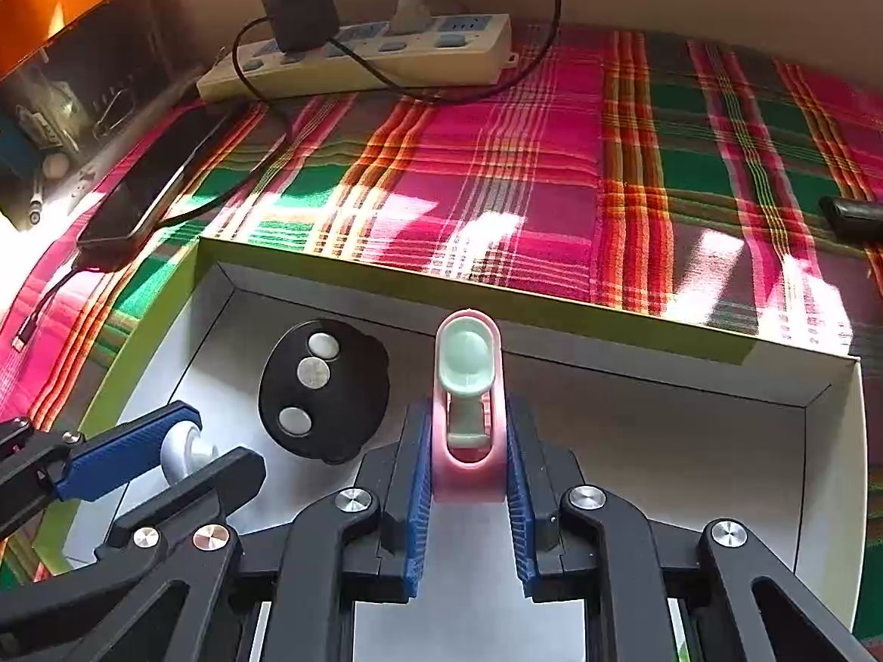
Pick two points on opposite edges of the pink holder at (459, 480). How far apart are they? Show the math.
True size ≈ 1.8 cm
Opposite edges: (432, 405), (505, 405)
Size in pixels = 505 - 432 = 73 px
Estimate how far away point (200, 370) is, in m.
0.17
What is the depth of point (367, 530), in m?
0.07
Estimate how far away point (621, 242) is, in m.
0.18
